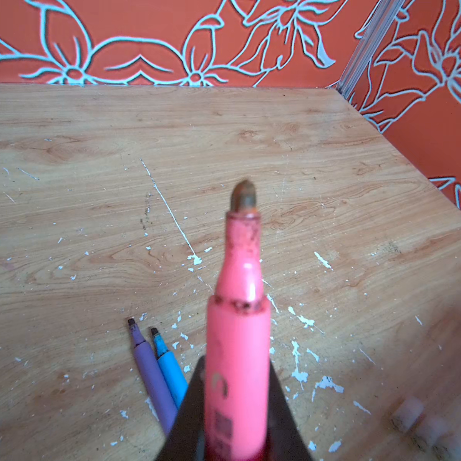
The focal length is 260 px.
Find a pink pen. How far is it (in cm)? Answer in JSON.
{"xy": [238, 306], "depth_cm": 5.6}
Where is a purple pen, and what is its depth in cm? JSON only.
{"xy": [156, 386], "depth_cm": 22.0}
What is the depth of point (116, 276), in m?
0.28
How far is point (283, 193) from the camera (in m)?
0.42
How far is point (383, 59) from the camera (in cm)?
66.5
